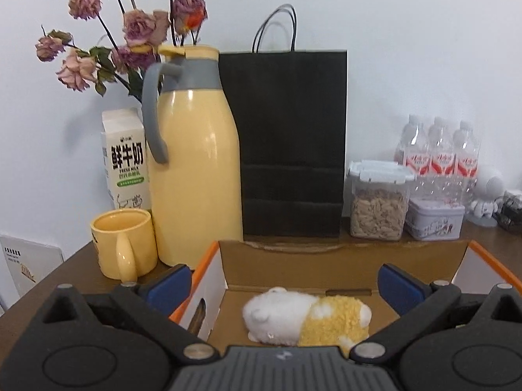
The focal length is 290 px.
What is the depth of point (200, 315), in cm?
25.2
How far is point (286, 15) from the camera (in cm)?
52.3
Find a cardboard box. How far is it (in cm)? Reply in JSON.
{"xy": [233, 271], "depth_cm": 34.8}
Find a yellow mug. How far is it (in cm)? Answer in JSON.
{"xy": [125, 242], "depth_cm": 32.6}
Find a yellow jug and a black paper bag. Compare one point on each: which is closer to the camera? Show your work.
Yellow jug: at (192, 138), depth ≈ 35.5 cm
Black paper bag: at (286, 99), depth ≈ 47.5 cm
Compare the depths: 35.5 < 47.5
Answer: yellow jug
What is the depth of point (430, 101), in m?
0.556
